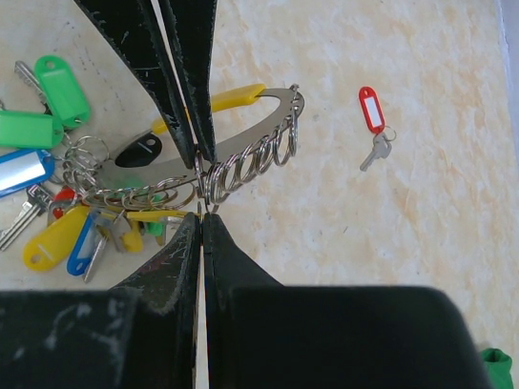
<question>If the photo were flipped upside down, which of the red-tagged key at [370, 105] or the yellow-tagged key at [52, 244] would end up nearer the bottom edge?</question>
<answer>The red-tagged key</answer>
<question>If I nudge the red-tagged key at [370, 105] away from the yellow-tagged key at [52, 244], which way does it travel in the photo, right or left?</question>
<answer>Right</answer>
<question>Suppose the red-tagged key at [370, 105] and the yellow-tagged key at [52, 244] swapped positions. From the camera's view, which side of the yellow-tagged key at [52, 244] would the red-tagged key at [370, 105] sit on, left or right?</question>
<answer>Left</answer>
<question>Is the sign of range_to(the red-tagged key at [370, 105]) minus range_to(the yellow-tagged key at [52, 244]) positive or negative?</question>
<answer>Positive</answer>
